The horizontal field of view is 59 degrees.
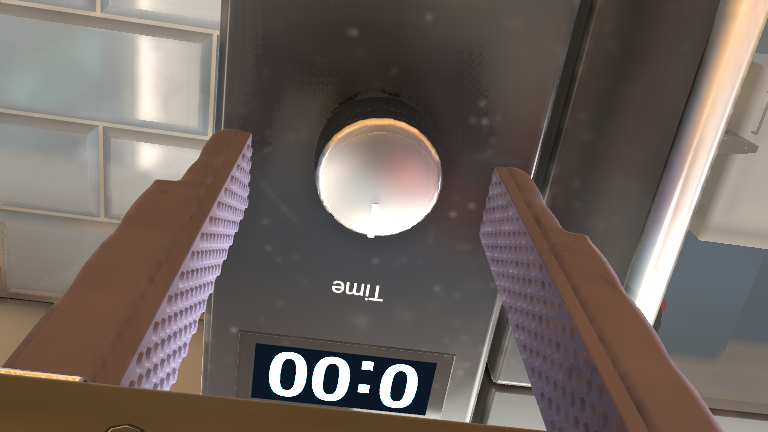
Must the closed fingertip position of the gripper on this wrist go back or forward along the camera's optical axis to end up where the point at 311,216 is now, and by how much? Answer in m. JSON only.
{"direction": "forward", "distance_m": 0.028}

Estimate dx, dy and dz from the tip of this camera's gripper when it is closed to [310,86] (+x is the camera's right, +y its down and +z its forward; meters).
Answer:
(-0.019, -0.032, 0.009)

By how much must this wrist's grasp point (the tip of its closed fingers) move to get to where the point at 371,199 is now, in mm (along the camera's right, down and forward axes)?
(1, 4, 2)

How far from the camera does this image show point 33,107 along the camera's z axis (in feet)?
2.010

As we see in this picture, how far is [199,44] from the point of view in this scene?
1.942 feet

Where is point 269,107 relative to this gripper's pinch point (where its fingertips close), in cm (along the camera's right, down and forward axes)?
(-3.3, -2.6, 1.1)

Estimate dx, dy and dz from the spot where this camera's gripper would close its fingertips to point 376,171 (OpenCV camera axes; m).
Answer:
(0.002, -0.004, -0.002)

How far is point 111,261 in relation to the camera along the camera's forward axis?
0.396 feet

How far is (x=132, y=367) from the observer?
0.099 m

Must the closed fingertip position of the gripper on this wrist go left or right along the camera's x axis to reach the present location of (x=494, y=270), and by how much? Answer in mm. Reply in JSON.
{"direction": "right", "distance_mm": 36}

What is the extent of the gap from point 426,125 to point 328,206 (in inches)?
1.57

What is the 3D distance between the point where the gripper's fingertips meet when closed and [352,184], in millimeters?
5

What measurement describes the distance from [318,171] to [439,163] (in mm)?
37

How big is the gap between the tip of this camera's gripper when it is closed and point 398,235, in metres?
0.037

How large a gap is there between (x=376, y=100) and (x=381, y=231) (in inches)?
1.63

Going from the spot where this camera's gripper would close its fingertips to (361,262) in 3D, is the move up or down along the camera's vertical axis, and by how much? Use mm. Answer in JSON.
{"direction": "down", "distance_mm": 26}

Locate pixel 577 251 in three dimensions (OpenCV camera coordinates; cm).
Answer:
(4.4, 0.8, 15.5)

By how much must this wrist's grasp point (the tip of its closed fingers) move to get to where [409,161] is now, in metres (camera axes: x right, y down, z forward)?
(0.012, -0.007, -0.003)

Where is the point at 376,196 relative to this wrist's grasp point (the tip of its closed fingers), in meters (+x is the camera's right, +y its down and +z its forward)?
(0.002, 0.003, 0.001)

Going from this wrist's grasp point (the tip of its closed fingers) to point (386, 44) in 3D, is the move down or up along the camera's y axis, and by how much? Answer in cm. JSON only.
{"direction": "up", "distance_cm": 4.4}
